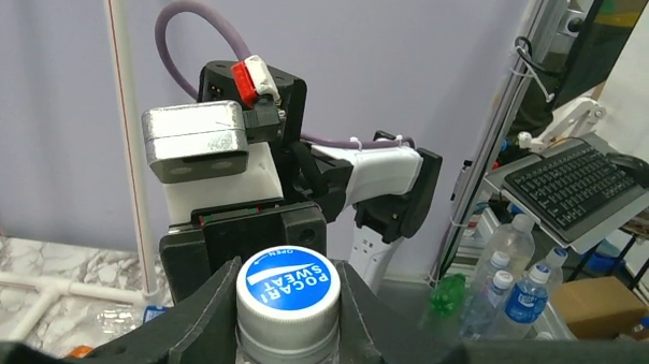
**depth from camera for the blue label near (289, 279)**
12.1 centimetres

